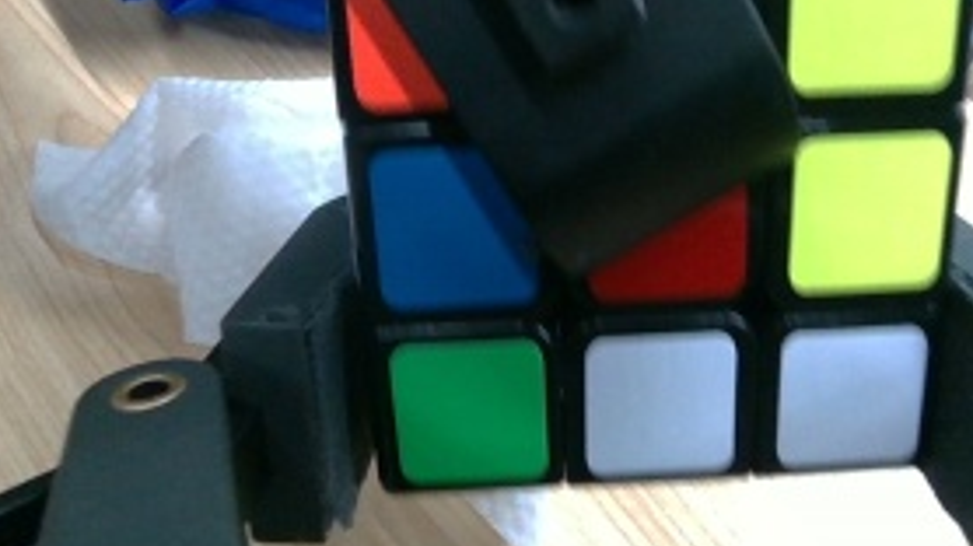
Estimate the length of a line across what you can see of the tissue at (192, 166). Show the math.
True size ≈ 5.0 cm
Edge pixels: (113, 259), (266, 82)
Size in pixels = sqrt((266 - 113)^2 + (259 - 82)^2) = 234 px
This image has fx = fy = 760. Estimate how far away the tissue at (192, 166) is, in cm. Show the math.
Depth = focal length * true size / size in pixels = 760 * 5.0 / 234 = 16.2 cm
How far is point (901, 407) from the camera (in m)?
0.078
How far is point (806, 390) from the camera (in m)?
0.077
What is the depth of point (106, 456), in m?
0.056
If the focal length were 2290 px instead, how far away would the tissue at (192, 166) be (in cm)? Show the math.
Depth = focal length * true size / size in pixels = 2290 * 5.0 / 234 = 48.9 cm
